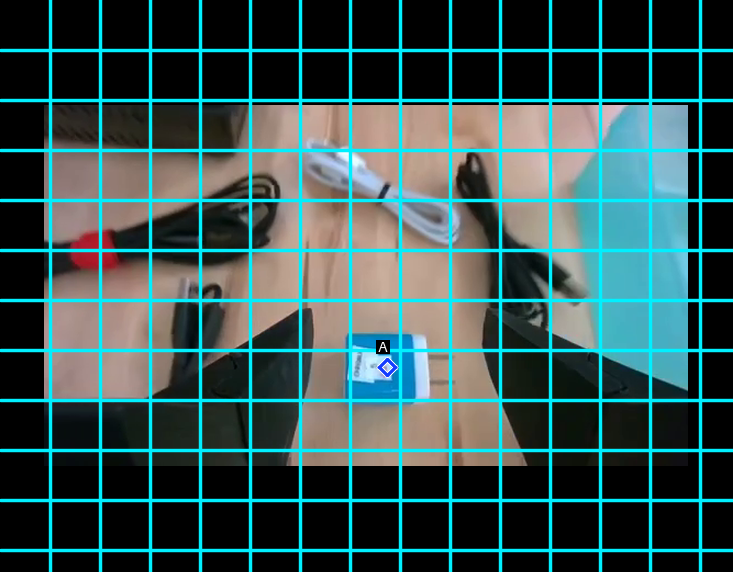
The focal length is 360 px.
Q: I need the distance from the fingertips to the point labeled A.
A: Roughly 6.0 cm
